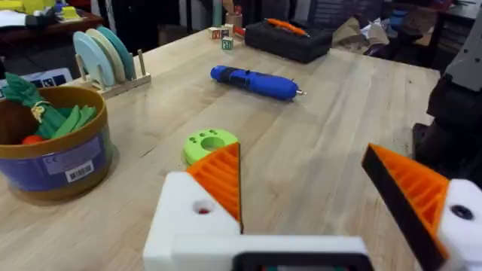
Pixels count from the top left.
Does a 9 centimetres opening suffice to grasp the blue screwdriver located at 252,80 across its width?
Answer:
yes
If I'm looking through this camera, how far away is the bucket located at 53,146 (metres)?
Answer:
0.292
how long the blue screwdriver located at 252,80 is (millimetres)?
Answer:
218
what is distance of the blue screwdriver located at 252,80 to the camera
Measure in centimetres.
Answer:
59.8
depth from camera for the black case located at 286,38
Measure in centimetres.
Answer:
78.3
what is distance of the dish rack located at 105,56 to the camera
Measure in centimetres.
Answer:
52.0
